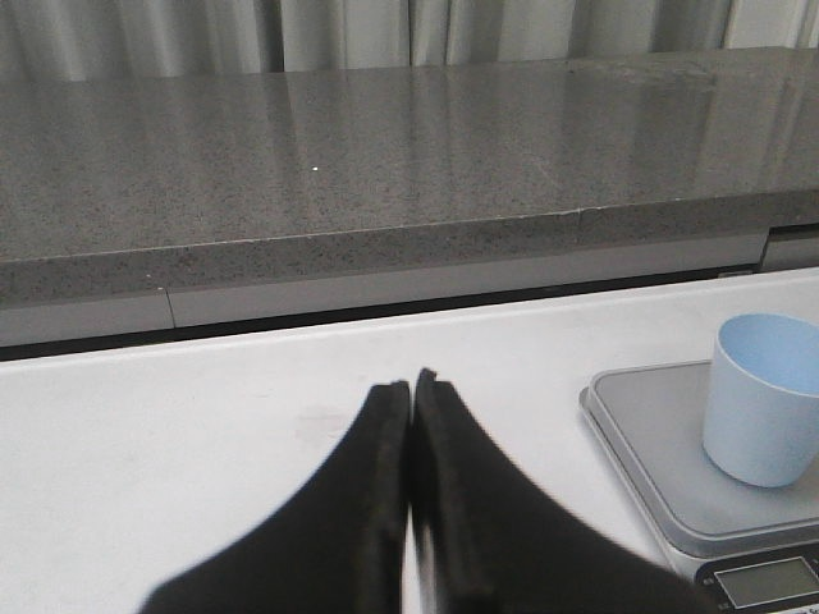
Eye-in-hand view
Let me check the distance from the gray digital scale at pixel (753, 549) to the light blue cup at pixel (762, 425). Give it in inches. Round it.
3
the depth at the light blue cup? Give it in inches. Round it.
14
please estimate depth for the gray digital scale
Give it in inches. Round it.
14
